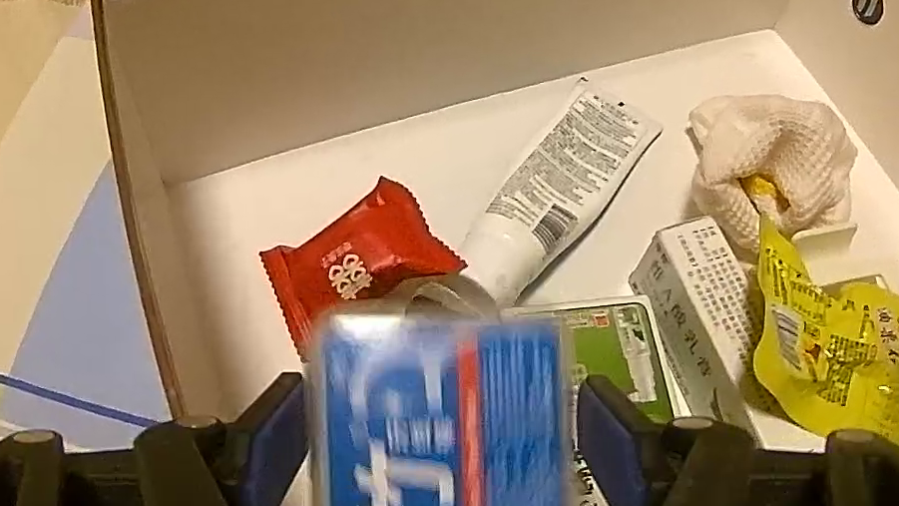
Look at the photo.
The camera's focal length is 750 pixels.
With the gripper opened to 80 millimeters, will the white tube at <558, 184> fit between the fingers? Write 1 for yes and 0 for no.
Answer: 1
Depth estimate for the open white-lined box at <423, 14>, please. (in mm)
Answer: 275 millimeters, roughly.
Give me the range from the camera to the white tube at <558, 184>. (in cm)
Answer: The camera is 30.0 centimeters from the white tube at <558, 184>.
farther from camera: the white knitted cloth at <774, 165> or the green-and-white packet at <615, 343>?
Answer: The white knitted cloth, it's more distant.
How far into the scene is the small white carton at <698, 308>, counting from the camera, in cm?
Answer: Roughly 24.6 centimeters.
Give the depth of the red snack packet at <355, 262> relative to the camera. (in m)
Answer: Estimated at 0.253 meters.
